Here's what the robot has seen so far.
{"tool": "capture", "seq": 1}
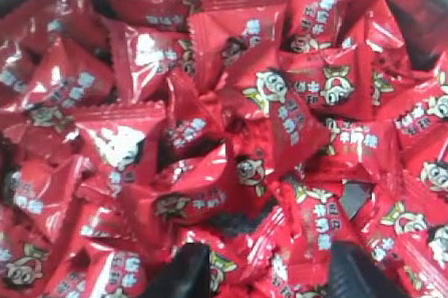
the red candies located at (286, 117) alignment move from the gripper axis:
0.5 cm to the right; 2.5 cm up
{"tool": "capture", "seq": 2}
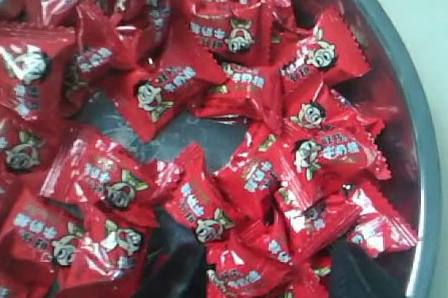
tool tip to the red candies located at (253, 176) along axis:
7.4 cm
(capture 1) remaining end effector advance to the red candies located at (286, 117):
5.0 cm
